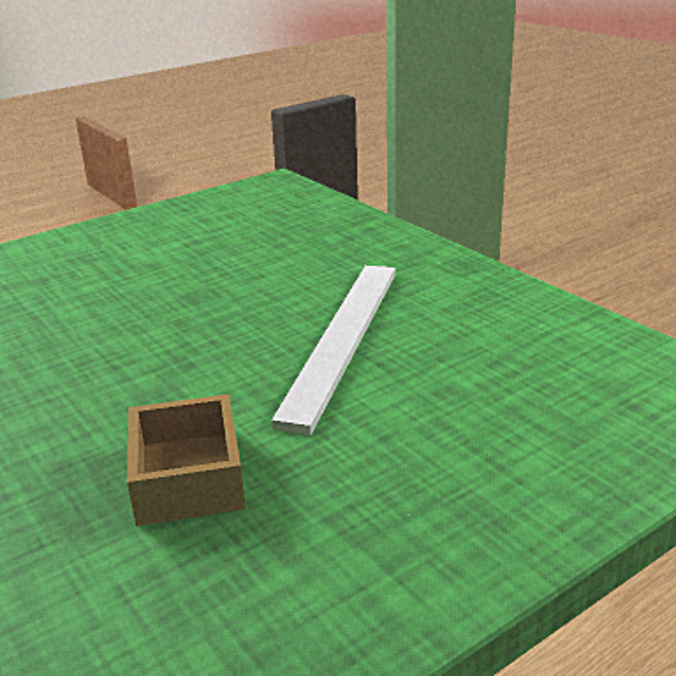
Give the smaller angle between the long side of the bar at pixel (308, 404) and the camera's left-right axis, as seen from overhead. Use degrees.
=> 74°.
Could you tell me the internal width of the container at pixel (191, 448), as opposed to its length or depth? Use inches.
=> 1.9 inches.
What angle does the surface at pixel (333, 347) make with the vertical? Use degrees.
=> 90°.
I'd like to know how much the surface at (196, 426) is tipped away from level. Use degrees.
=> 90°.
